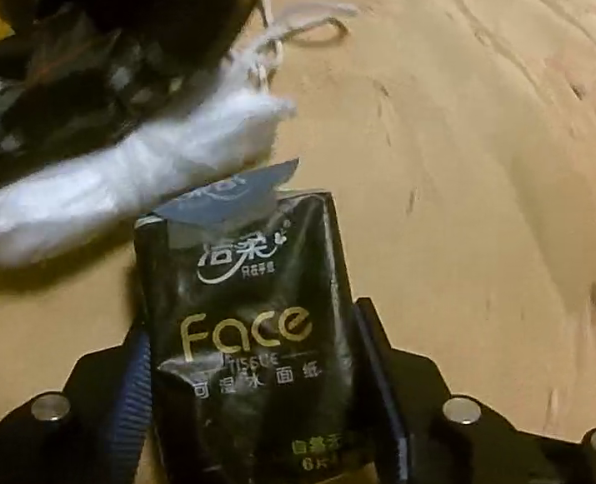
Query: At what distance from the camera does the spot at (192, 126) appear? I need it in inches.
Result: 4.6 inches
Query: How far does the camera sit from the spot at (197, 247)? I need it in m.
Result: 0.106 metres
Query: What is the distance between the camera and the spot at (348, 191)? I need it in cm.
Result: 14.2 centimetres
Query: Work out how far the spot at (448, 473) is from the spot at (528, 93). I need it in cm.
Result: 14.6 centimetres
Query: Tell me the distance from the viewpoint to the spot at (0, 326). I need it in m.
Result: 0.114 metres
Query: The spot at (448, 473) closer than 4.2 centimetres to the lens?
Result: no
